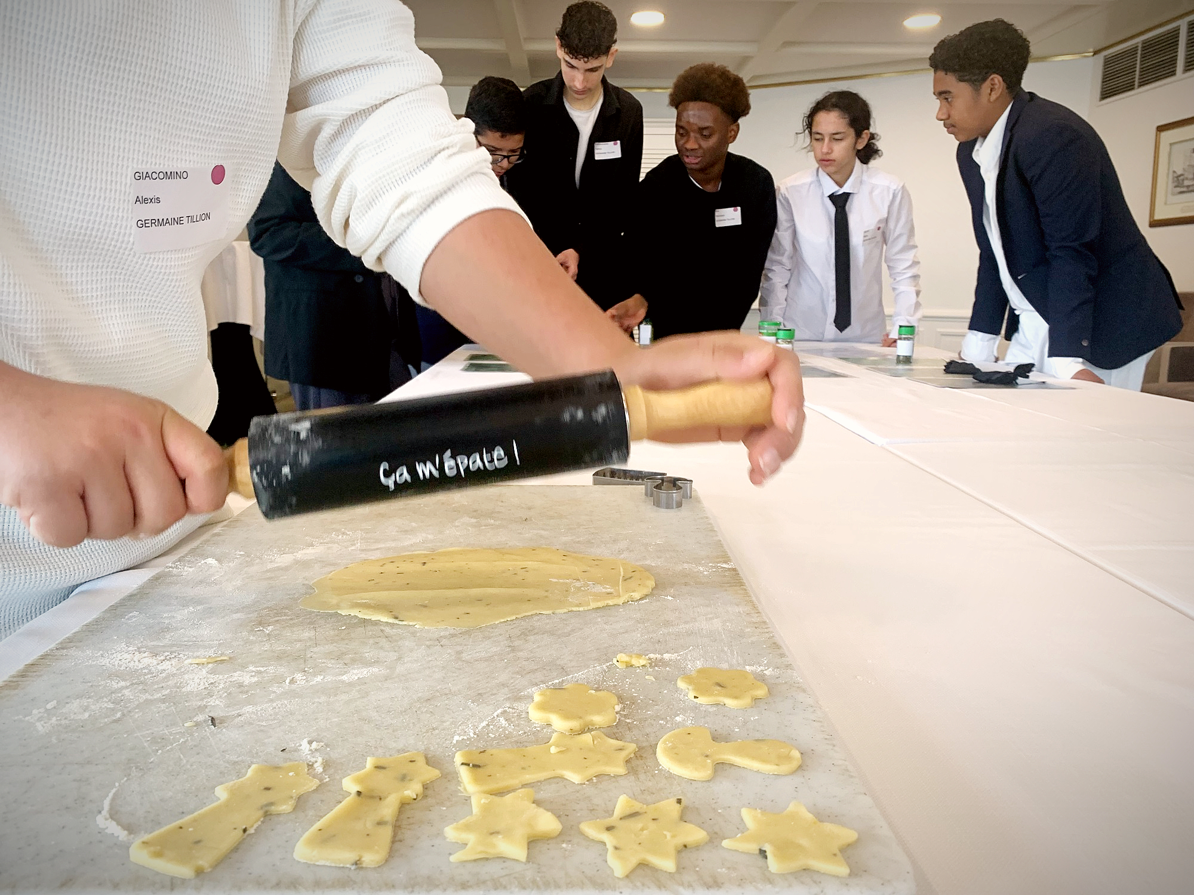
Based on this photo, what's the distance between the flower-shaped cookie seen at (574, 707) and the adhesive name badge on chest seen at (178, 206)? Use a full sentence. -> The straight-line distance between the flower-shaped cookie seen at (574, 707) and the adhesive name badge on chest seen at (178, 206) is 0.469 m.
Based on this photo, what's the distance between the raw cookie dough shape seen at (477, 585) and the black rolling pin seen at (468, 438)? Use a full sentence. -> The straight-line distance between the raw cookie dough shape seen at (477, 585) and the black rolling pin seen at (468, 438) is 0.182 m.
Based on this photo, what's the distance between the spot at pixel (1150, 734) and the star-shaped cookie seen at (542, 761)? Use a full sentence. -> The straight-line distance between the spot at pixel (1150, 734) and the star-shaped cookie seen at (542, 761) is 0.361 m.
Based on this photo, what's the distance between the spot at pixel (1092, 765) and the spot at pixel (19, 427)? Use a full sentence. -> The straight-line distance between the spot at pixel (1092, 765) and the spot at pixel (19, 427) is 0.636 m.
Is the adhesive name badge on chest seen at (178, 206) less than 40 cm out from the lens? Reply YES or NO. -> NO
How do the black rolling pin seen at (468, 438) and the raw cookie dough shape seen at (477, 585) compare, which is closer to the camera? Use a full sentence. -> Between the black rolling pin seen at (468, 438) and the raw cookie dough shape seen at (477, 585), the lens is nearest to the black rolling pin.
